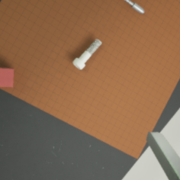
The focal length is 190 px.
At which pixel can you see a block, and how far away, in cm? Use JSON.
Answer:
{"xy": [4, 77], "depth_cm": 33.7}

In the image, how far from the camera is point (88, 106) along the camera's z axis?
450 mm

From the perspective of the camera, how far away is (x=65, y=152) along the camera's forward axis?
45.1 cm

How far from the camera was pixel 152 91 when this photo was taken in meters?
0.51

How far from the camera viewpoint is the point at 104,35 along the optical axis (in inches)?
17.23

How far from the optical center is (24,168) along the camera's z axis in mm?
421

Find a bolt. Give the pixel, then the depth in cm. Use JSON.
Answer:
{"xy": [86, 54], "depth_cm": 40.8}

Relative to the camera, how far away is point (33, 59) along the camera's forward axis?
386mm

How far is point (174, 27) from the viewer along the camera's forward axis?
504mm

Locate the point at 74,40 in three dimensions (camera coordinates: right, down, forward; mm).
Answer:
(-34, -109, 412)

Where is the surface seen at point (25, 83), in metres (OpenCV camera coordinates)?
(-0.134, -0.013, 0.387)

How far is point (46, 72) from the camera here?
0.40 metres

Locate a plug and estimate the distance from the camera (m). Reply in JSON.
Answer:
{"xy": [133, 5], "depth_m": 0.441}
